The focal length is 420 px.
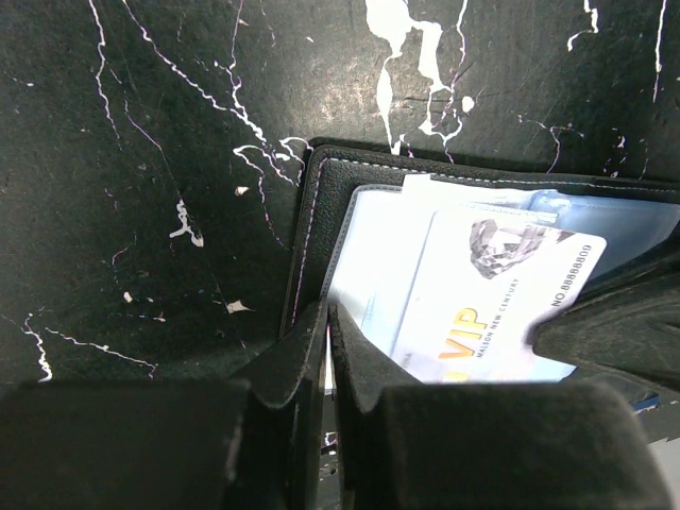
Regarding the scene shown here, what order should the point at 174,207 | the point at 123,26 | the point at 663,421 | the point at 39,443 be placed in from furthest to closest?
1. the point at 663,421
2. the point at 174,207
3. the point at 123,26
4. the point at 39,443

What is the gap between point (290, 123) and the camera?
0.115m

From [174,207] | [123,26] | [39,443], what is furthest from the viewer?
[174,207]

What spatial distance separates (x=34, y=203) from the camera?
10.9 centimetres

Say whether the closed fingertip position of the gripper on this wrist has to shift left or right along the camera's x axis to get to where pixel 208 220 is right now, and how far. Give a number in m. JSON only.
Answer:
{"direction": "left", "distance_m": 0.035}

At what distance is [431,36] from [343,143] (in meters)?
0.037

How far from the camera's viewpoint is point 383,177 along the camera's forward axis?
124 mm

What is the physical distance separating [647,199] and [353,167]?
0.121 m

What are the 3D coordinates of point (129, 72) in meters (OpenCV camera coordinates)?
(-0.049, -0.044, 0.099)

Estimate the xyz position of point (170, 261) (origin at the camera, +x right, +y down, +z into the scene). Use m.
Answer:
(-0.050, 0.001, 0.128)

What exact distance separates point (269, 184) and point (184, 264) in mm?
37

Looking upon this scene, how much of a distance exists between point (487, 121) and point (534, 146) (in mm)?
22

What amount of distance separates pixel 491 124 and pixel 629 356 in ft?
0.288

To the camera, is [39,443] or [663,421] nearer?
[39,443]

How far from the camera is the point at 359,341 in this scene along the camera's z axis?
102 millimetres

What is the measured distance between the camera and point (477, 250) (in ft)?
0.457

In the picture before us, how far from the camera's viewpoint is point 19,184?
10.5 cm

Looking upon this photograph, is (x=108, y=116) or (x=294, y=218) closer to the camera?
(x=108, y=116)

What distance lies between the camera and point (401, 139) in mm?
125

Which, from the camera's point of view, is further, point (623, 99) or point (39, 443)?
point (623, 99)

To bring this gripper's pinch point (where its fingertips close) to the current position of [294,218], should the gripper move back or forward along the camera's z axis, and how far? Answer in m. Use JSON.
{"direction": "back", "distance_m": 0.019}

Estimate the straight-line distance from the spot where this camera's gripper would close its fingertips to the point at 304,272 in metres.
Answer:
0.019

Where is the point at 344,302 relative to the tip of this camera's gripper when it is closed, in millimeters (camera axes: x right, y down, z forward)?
(6, -3, -3)

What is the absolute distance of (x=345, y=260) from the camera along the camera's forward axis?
13.6 cm

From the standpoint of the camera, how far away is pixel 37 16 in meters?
0.089

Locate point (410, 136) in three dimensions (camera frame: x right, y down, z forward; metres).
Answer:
(0.024, -0.037, 0.126)

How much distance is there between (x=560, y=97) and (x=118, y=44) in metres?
0.127
